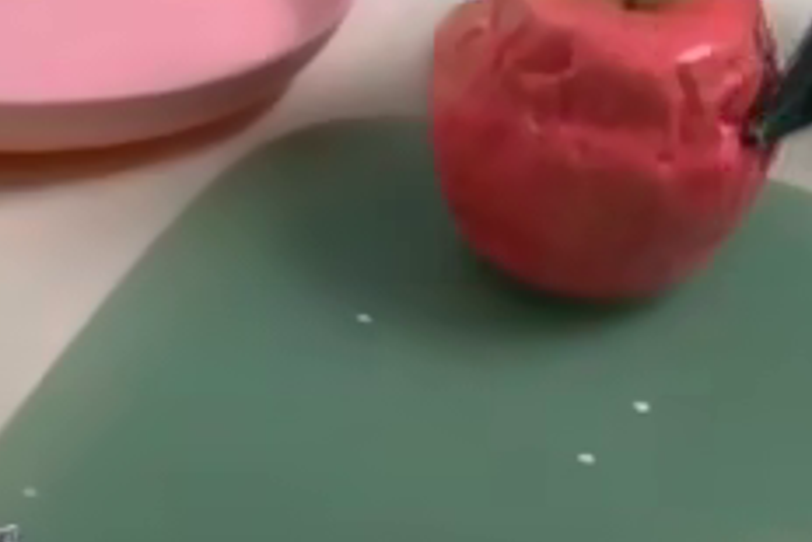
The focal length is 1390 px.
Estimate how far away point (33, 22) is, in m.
0.38
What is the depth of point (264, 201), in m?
0.33
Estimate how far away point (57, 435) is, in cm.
26.1
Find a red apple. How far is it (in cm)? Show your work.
Pixel: (600, 82)
Endpoints: (432, 117), (750, 117)
Span in pixels = 750 - 432 = 318 px
True span ≈ 6.4 cm
Distance from the camera = focal length × true span / span in pixels = 1390 × 6.4 / 318 = 28.0 cm
